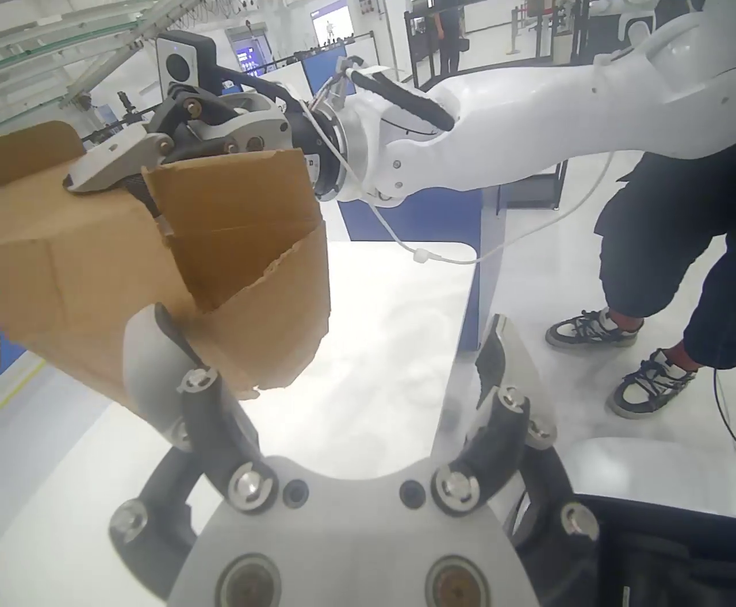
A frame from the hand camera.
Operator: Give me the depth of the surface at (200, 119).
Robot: Somewhere near 150 millimeters.
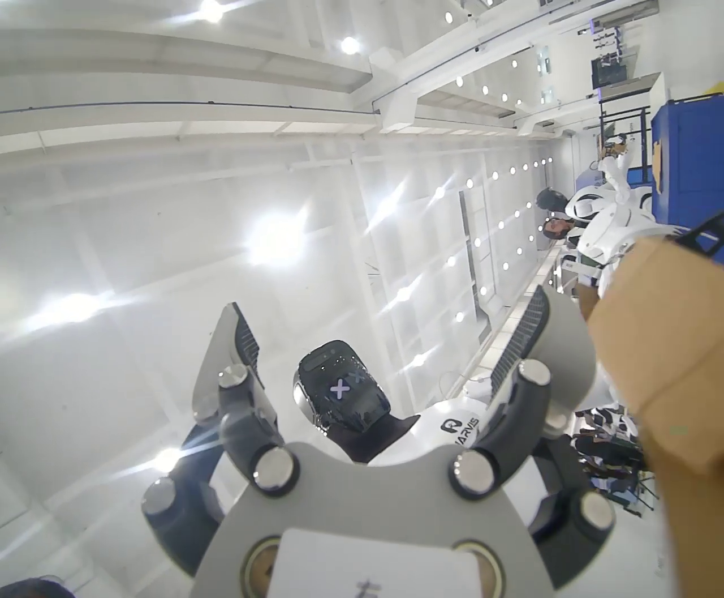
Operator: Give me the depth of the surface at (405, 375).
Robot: Somewhere near 5011 millimeters.
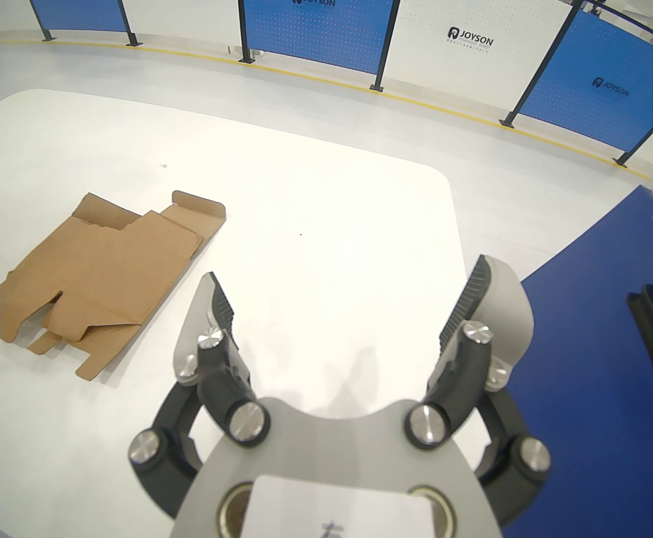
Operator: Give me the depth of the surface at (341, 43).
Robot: Somewhere near 2372 millimeters.
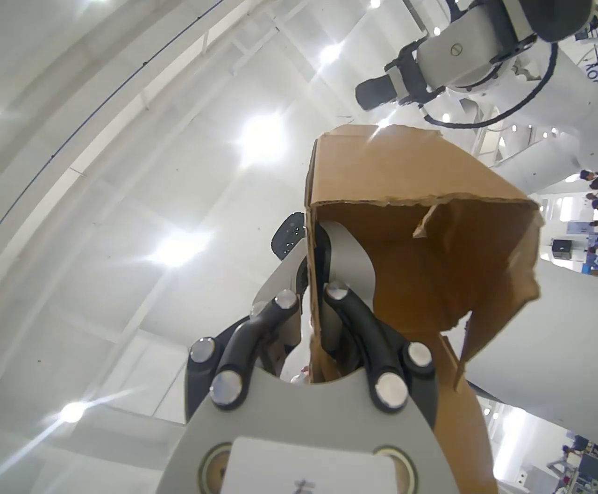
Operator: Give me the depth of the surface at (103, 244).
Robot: Somewhere near 3447 millimeters.
